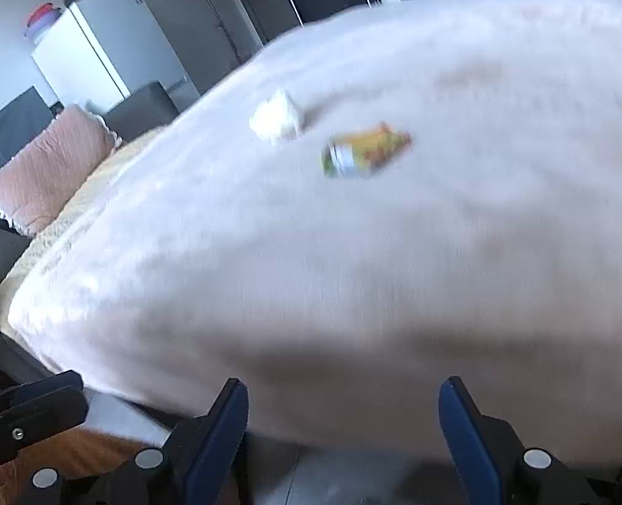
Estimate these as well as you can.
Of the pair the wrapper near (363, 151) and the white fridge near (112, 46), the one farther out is the white fridge.
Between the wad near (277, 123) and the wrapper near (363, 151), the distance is 15.0 cm.
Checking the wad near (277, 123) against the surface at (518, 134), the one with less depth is the surface at (518, 134).
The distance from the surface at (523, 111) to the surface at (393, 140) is 11.9 cm.
